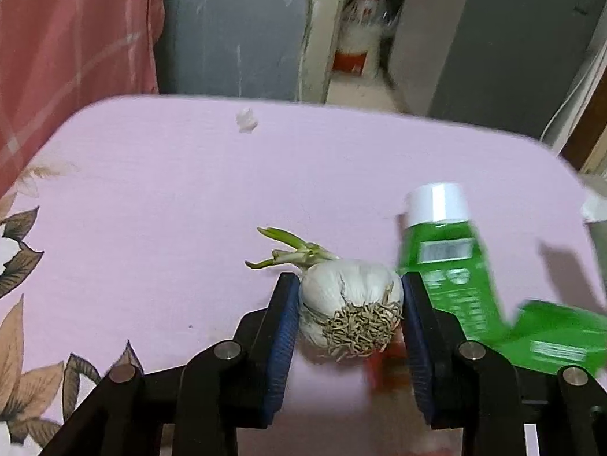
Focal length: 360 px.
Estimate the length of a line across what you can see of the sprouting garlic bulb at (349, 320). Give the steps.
Real size ≈ 3.1 cm
Edge pixels: (348, 356), (353, 260)
Apparent size = √((353 − 348)² + (356 − 260)²) = 96 px
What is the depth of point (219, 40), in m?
0.485
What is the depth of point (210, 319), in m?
0.135
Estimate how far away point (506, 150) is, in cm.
28.2
